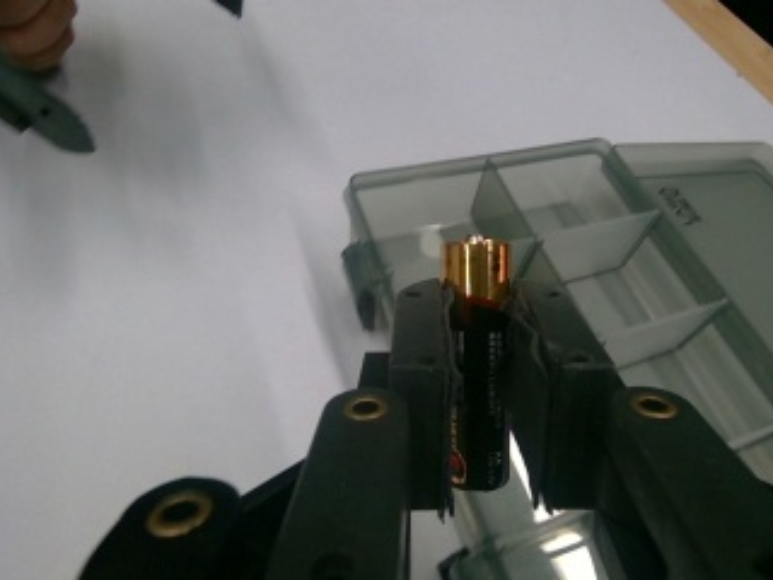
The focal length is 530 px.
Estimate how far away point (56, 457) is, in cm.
18.0
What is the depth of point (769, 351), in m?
0.20
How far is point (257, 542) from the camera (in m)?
0.06
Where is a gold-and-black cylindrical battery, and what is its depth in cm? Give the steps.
Location: (477, 259)
Edge pixels: (475, 238), (475, 489)
Size in pixels = 489 - 238 = 251 px
Real size ~ 4.6 cm
Depth = focal length * real size / size in pixels = 530 * 4.6 / 251 = 9.7 cm
